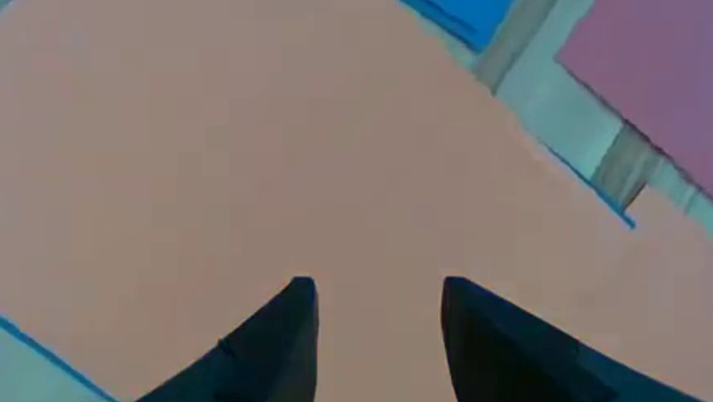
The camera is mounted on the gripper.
Need to know the nearer one: the spot at 358,58 or the spot at 520,330.
a. the spot at 520,330
b. the spot at 358,58
a

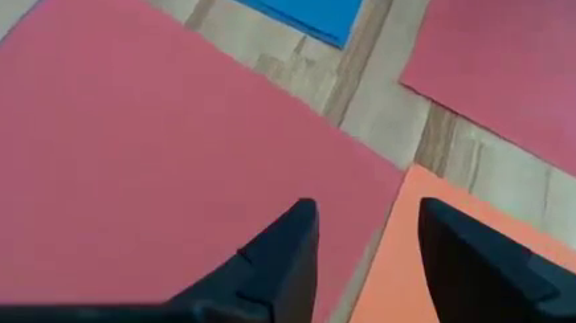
Need to know the nearer one: the spot at 242,150 or the spot at 523,295.
a. the spot at 523,295
b. the spot at 242,150
a

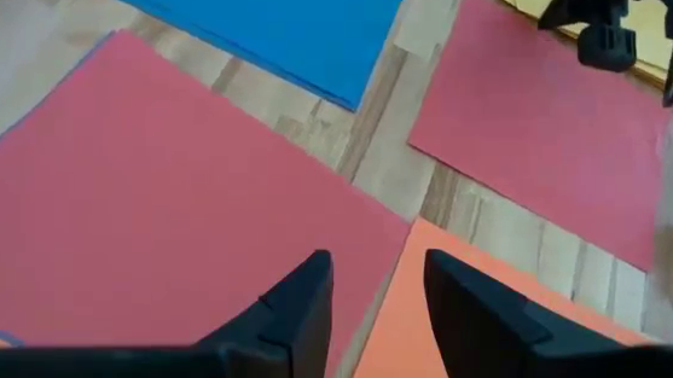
Need to know the nearer one: the spot at 138,186 or the spot at 375,30.
a. the spot at 138,186
b. the spot at 375,30
a

